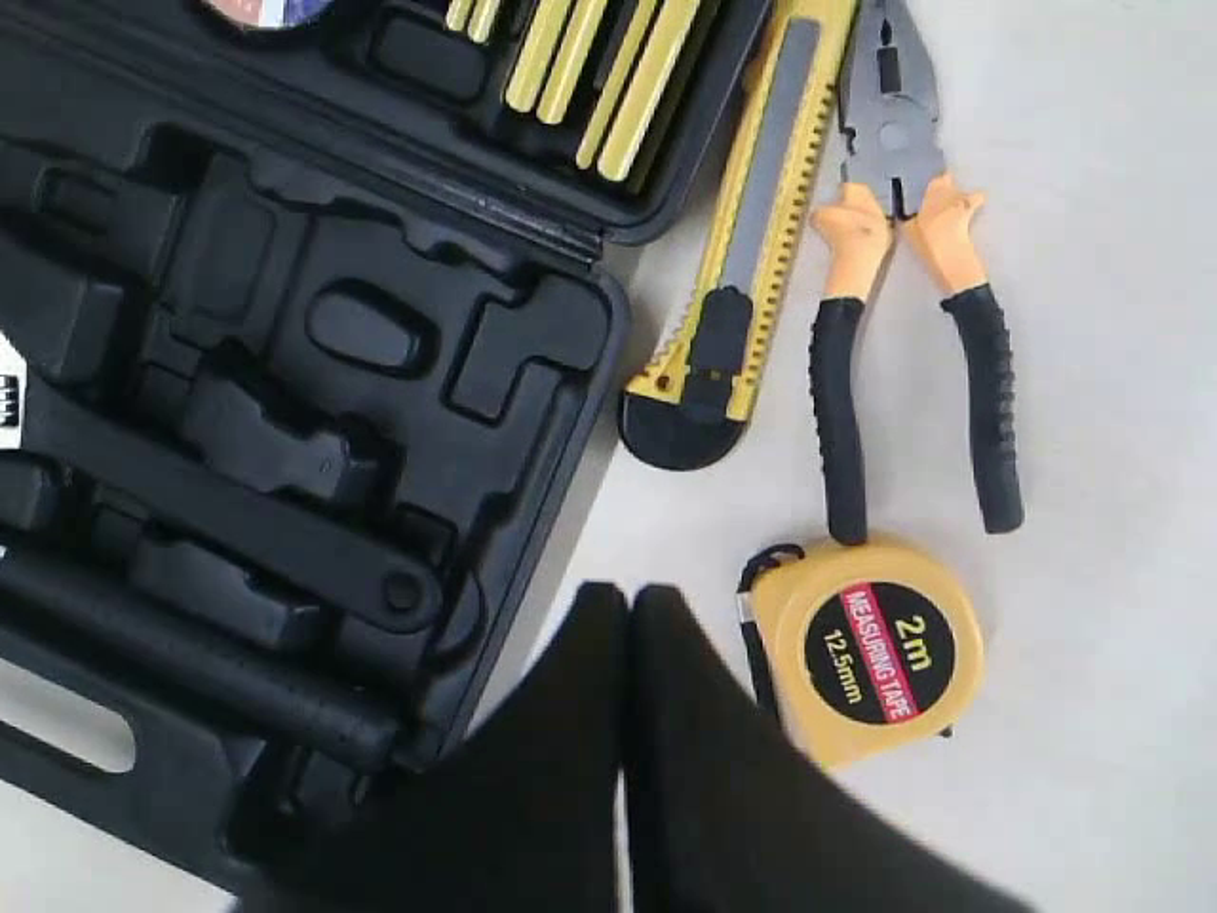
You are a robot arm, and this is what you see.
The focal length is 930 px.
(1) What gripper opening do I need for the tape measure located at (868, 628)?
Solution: Approx. 65 mm.
